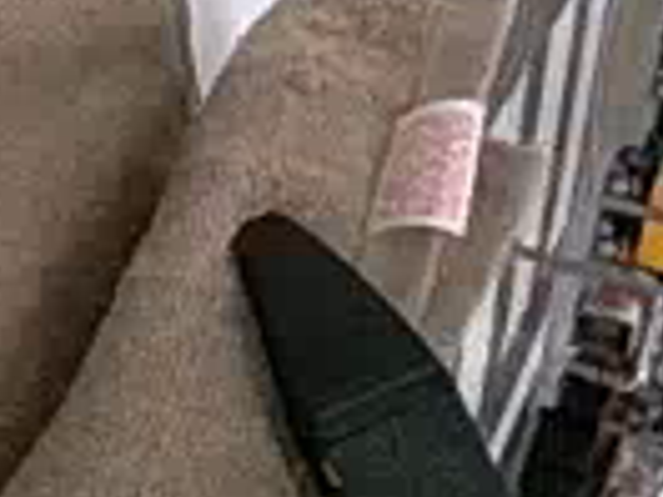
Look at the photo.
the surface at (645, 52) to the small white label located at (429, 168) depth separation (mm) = 8427
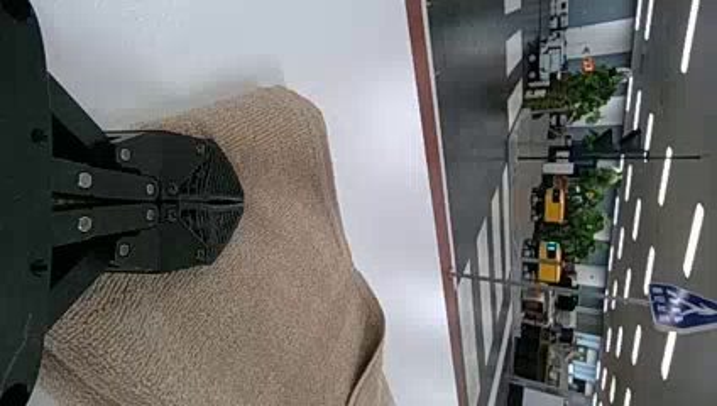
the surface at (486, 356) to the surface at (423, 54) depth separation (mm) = 2102
